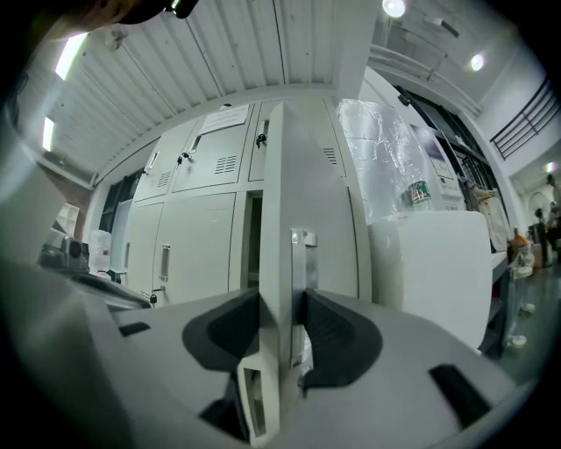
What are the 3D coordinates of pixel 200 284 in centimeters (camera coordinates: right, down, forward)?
(-20.7, 15.0, 28.4)

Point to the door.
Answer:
[281,219]

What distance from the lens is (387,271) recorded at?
22.7cm

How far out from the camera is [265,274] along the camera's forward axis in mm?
92

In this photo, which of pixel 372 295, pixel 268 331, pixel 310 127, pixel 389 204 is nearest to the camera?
pixel 268 331

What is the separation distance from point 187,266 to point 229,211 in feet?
0.615

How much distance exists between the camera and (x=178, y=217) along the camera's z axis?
343mm

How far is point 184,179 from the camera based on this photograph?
381 millimetres

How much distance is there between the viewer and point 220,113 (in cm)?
46.2

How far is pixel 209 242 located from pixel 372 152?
0.605 meters

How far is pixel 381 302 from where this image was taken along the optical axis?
226 millimetres

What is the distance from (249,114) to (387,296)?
0.719 meters

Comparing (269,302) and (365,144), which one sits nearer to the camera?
(269,302)

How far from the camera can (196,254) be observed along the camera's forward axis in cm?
30.5

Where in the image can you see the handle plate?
(301, 262)

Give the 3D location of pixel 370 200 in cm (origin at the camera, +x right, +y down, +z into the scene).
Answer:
(25.7, -7.2, 34.6)

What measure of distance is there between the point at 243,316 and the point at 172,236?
15.86 inches

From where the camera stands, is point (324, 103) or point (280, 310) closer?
point (280, 310)

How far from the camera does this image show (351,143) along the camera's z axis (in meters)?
0.407
